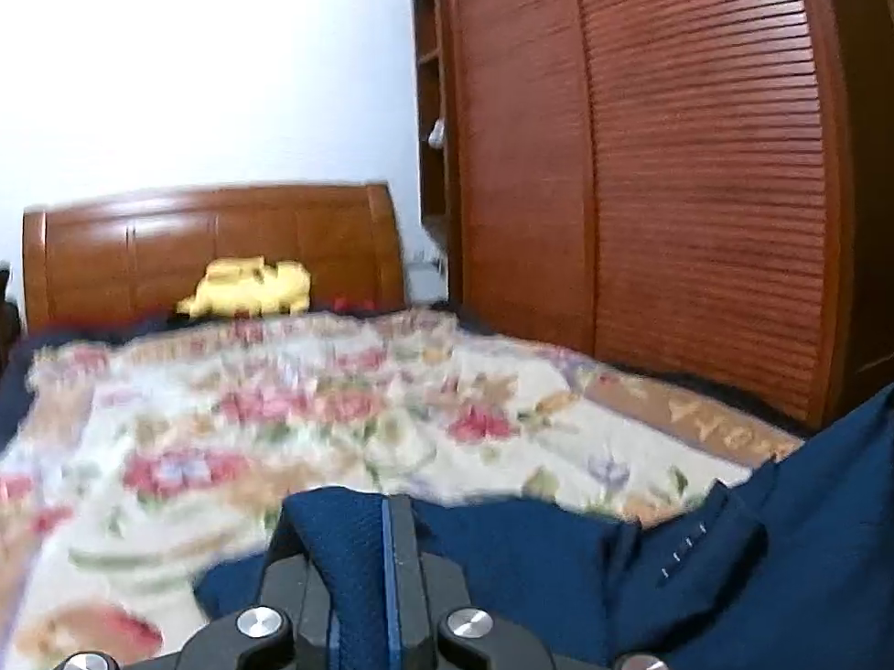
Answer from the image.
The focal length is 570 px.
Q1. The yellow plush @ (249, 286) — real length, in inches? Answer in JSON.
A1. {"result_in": 14.9}

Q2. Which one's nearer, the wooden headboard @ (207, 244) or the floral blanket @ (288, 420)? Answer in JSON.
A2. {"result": "floral blanket"}

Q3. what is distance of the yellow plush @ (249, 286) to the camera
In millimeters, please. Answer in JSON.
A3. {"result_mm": 1778}

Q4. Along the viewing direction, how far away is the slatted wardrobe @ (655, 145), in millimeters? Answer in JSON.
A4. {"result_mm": 1037}

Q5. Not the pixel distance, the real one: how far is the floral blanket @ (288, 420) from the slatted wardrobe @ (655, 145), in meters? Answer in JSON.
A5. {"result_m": 0.959}

